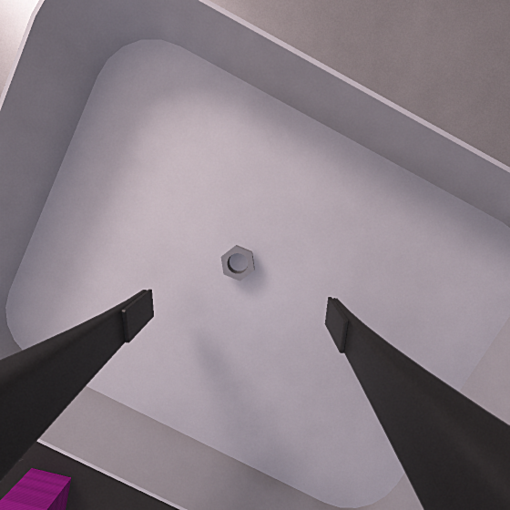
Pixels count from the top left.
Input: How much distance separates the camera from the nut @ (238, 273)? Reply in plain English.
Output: 140mm.
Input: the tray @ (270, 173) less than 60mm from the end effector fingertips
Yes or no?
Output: no
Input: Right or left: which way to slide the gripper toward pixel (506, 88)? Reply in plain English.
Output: Right, no doubt.
